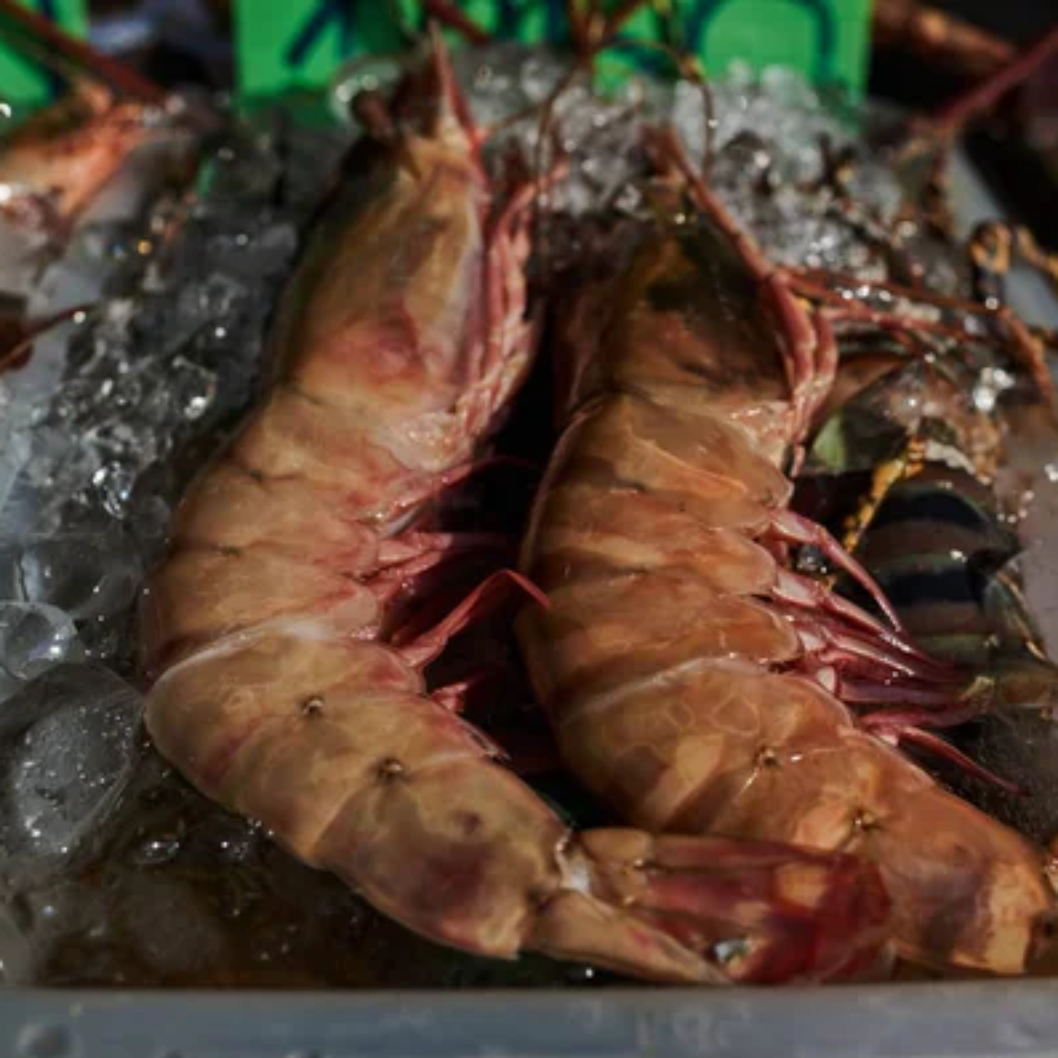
1. Does the prawn tail seen at (712, 910) or the raw giant prawn seen at (342, 584) sit farther from the camera?
I'd go with the raw giant prawn.
2. Give me the depth of the spot at pixel (928, 443). (in centimetres)
Depth: 45.8 centimeters.
3. In three-dimensional space, how far apart are the raw giant prawn seen at (342, 584) and the ice cube seen at (57, 760) (centimetres)?
My estimate is 6.7 centimeters.
4. Is it the spot at pixel (574, 862) or the spot at pixel (75, 560) that's farther from the camera?
The more distant is the spot at pixel (75, 560).
5. Estimate depth: the ice cube seen at (57, 760). (in centimetres)
The camera is 38.6 centimeters from the ice cube seen at (57, 760).
6. Give me the range from the camera to the spot at pixel (227, 814). (in centimetres)
Estimated at 38.8 centimeters.
